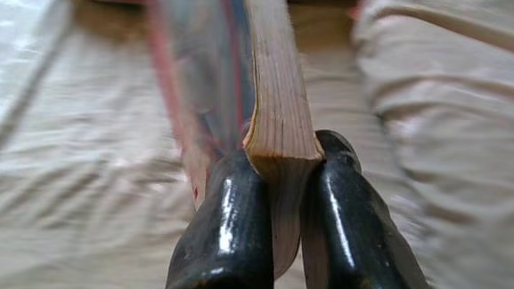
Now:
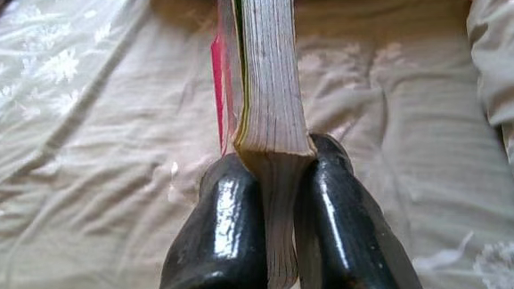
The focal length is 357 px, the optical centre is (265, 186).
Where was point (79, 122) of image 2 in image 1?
[13, 128]
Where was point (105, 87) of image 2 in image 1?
[36, 94]
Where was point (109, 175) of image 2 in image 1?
[56, 174]
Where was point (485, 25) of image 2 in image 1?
[364, 39]
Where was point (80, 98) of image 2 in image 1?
[10, 105]
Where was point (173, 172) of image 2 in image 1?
[120, 167]
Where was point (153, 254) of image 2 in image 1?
[112, 238]
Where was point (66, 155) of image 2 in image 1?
[5, 159]
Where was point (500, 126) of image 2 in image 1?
[381, 114]
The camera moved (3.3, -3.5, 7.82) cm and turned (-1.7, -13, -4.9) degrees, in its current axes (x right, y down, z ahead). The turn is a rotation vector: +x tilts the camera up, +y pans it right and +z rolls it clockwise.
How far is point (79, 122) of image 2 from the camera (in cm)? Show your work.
Match in image 1: (13, 128)
Lens distortion: small
With the camera's turn undone = (13, 128) rotated by (1.7, 13, 4.9) degrees = (123, 109)
Shift in x = 123 − 79 = 44 px
Pixels from centre = 123 − 265 = -142 px
Depth = (focal length × move right − pixels from centre × move ahead) ÷ shift = (357 × 3.3 − (-142) × 7.82) ÷ 44 = (1178.1 − (-1110.44)) ÷ 44 = 2288.54 ÷ 44 = 52.0 cm
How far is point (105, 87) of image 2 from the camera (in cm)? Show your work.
Match in image 1: (36, 94)
Lens distortion: small
With the camera's turn undone = (36, 94) rotated by (1.7, 13, 4.9) degrees = (144, 79)
Shift in x = 144 − 105 = 39 px
Pixels from centre = 144 − 265 = -121 px
Depth = (focal length × move right − pixels from centre × move ahead) ÷ shift = (357 × 3.3 − (-121) × 7.82) ÷ 39 = (1178.1 − (-946.22)) ÷ 39 = 2124.32 ÷ 39 = 54.5 cm
